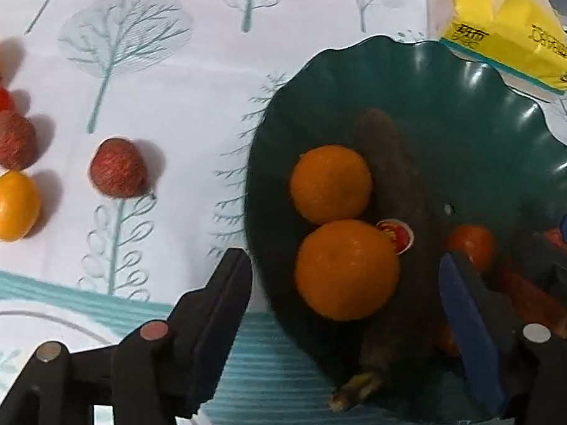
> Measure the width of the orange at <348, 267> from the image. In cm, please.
Approx. 4.5cm
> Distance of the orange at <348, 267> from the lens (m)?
Approx. 0.153m
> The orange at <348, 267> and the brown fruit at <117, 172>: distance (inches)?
Approx. 4.5in
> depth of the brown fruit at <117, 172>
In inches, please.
Approx. 6.2in
